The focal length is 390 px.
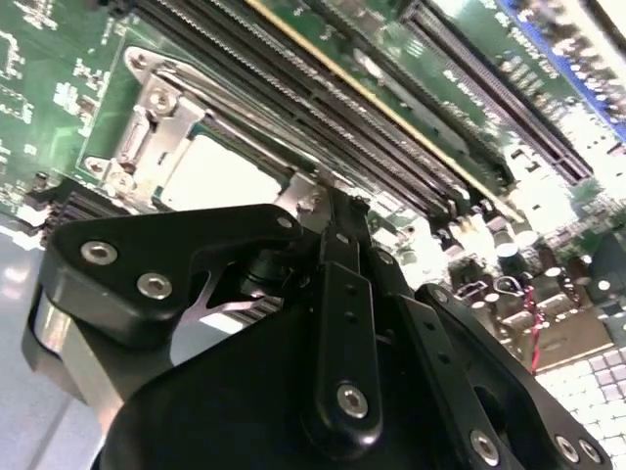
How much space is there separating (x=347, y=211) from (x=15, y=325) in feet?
0.51

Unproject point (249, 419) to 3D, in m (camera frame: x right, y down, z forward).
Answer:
(-0.010, 0.030, 0.061)

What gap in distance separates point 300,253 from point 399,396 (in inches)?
1.92

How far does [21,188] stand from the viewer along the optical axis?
17.9cm

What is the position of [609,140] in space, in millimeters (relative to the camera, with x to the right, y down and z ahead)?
(106, -33, 136)

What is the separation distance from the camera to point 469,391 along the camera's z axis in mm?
76

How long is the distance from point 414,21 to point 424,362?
0.296ft

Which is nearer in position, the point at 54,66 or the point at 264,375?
the point at 264,375

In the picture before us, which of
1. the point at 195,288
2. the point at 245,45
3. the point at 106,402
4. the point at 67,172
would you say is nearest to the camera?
the point at 106,402

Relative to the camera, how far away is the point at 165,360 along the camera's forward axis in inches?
2.85

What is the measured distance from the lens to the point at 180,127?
0.461 feet

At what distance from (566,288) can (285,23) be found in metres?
0.17

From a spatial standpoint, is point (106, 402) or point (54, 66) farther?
point (54, 66)

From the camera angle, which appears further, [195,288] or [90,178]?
[90,178]

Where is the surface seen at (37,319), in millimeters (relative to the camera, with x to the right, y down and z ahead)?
(-54, 17, 76)

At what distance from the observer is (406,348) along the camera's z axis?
87mm

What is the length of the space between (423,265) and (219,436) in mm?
149

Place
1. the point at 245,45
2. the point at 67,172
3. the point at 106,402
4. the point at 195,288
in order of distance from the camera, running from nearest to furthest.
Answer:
the point at 106,402 → the point at 195,288 → the point at 245,45 → the point at 67,172

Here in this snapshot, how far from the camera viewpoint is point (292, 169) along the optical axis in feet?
0.50

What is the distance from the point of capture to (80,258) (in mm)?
70

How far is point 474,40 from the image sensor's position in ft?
0.38

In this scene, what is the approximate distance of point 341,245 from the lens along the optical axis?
4.61 inches

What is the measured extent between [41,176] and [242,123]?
3.99 inches
